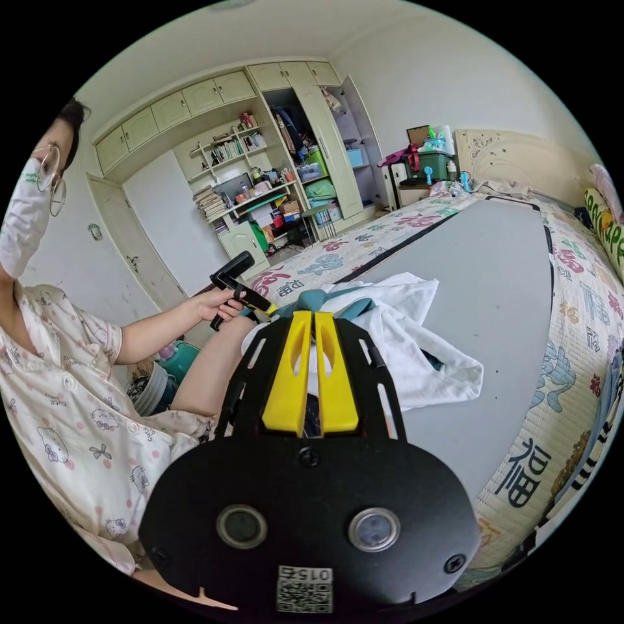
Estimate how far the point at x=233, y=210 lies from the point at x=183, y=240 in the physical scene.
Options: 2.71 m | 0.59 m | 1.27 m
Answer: 1.27 m
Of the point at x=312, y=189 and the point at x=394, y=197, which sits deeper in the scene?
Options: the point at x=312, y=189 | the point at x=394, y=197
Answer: the point at x=312, y=189
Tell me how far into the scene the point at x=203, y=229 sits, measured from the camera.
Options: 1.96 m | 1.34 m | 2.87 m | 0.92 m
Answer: 2.87 m
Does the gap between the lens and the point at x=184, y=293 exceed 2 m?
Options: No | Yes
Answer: Yes
